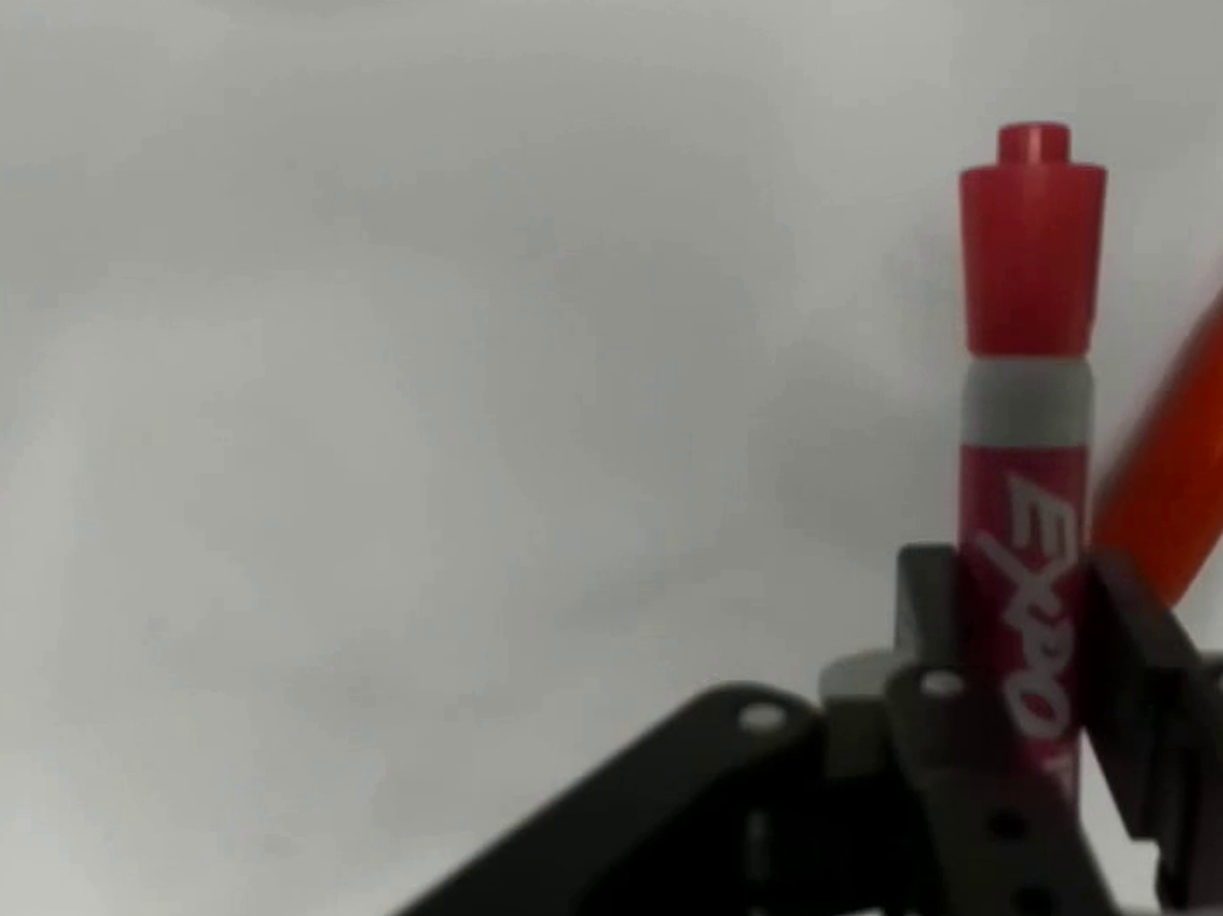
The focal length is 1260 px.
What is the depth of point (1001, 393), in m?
0.16
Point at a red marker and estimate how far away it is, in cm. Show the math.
Location: (1030, 200)
Endpoints: (962, 460), (1087, 460)
Apparent span = 1087 - 962 = 125 px
Physical span ≈ 1.6 cm
Depth = focal length × physical span / apparent span = 1260 × 1.6 / 125 = 16.1 cm
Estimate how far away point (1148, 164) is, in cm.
23.9
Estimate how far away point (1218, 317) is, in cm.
24.5
